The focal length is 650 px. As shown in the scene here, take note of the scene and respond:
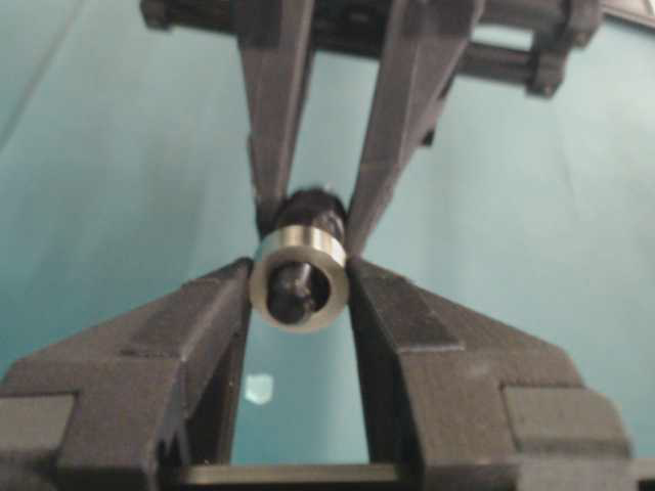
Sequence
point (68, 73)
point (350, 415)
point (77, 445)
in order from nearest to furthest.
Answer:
point (77, 445)
point (350, 415)
point (68, 73)

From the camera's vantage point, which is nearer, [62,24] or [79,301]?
[79,301]

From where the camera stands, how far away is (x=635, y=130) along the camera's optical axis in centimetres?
43.4

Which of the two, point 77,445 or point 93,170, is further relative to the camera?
point 93,170

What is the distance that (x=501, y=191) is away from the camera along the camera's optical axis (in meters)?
0.360

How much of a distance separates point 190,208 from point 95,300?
0.064 meters

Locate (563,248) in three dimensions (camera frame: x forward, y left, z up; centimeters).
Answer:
(34.4, -13.1, -0.4)

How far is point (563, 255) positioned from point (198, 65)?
223 mm

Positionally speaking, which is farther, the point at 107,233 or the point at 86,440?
the point at 107,233

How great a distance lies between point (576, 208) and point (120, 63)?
10.42 inches

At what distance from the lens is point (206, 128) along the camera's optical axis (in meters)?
0.334

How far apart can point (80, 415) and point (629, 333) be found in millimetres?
305

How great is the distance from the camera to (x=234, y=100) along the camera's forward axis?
1.158ft

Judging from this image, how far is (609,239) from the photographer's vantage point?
0.358 meters

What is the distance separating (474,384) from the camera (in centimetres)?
7.8

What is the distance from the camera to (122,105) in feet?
1.081

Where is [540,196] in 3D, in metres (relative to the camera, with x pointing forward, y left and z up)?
(0.366, -0.126, 0.025)

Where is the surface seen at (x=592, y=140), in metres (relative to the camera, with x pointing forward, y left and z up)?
(0.414, -0.176, 0.064)

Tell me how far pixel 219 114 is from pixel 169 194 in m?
0.064

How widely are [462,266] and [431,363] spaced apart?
0.243 meters

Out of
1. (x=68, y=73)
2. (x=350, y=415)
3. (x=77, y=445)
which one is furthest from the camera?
(x=68, y=73)

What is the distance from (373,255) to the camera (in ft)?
1.010

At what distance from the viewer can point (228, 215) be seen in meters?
0.302
